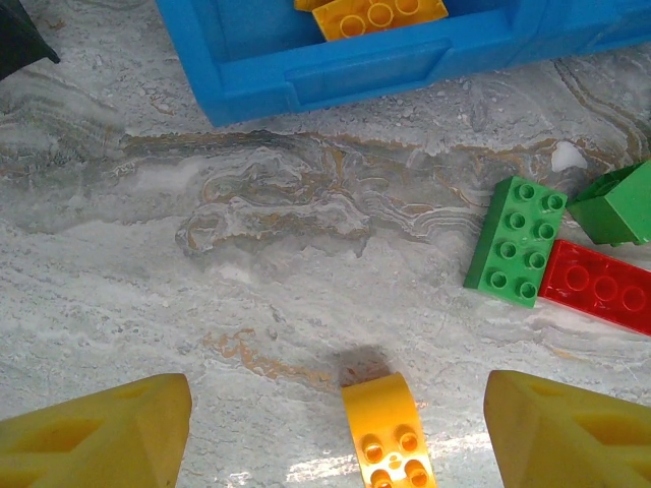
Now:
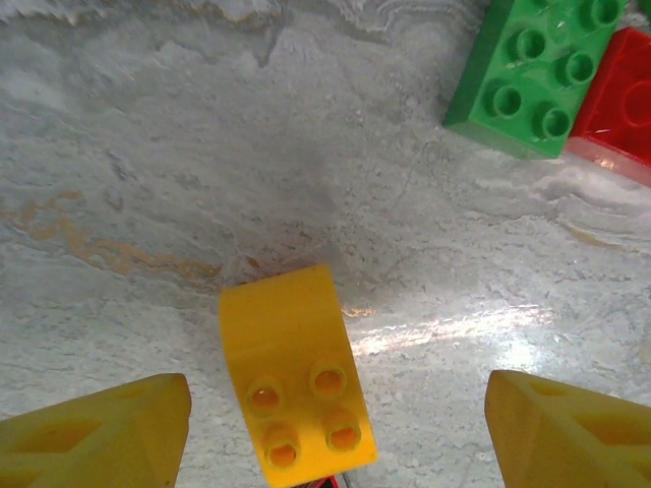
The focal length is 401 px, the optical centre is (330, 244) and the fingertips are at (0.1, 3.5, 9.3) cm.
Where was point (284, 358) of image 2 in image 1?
[383, 429]
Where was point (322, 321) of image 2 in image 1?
[404, 407]
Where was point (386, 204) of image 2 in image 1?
[431, 335]
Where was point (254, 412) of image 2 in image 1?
[366, 463]
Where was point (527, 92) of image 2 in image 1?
[509, 274]
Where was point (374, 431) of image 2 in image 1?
[436, 479]
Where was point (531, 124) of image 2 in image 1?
[514, 290]
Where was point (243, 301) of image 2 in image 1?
[358, 393]
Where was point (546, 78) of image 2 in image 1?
[519, 266]
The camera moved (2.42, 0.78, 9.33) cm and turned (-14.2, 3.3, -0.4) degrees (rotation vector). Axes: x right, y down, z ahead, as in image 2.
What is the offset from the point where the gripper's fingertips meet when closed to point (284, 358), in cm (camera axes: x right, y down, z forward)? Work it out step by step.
In image 1: (383, 429)
Lens distortion: small
With the camera's turn undone = (383, 429) rotated by (14.2, -3.3, 0.4) degrees = (356, 318)
Disparity in x = 356 - 284 = 72 px
Pixels from centre = 356 - 330 = 26 px
Depth = (focal length × move right - pixels from centre × move ahead) / disparity = (401 × 2.42 - 26 × 9.33) / 72 = (970.42 - 242.58) / 72 = 727.84 / 72 = 10.1 cm
Right of the camera = (x - centre x) × depth / focal length = (284 - 330) × 10.1 / 401 = -1.2 cm
Down from the camera = (y - centre y) × depth / focal length = (358 - 244) × 10.1 / 401 = 2.9 cm
From the fingertips = (right, down, depth) - fingertips = (-1.2, 2.9, 10.1) - (0.1, 3.5, 9.3) = (-1.3, -0.6, 0.8) cm
Between the fingers? maybe
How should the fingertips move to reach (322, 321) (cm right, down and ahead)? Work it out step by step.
In image 1: (404, 407)
Lens distortion: small
With the camera's turn undone = (404, 407) rotated by (14.2, -3.3, 0.4) degrees = (376, 299)
Disparity in x = 376 - 322 = 54 px
Pixels from centre = 376 - 330 = 46 px
Depth = (focal length × move right - pixels from centre × move ahead) / disparity = (401 × 2.42 - 46 × 9.33) / 54 = (970.42 - 429.18) / 54 = 541.24 / 54 = 10.0 cm
Right of the camera = (x - centre x) × depth / focal length = (322 - 330) × 10.0 / 401 = -0.2 cm
Down from the camera = (y - centre y) × depth / focal length = (321 - 244) × 10.0 / 401 = 1.9 cm
From the fingertips = (right, down, depth) - fingertips = (-0.2, 1.9, 10.0) - (0.1, 3.5, 9.3) = (-0.3, -1.6, 0.7) cm
Between the fingers? maybe
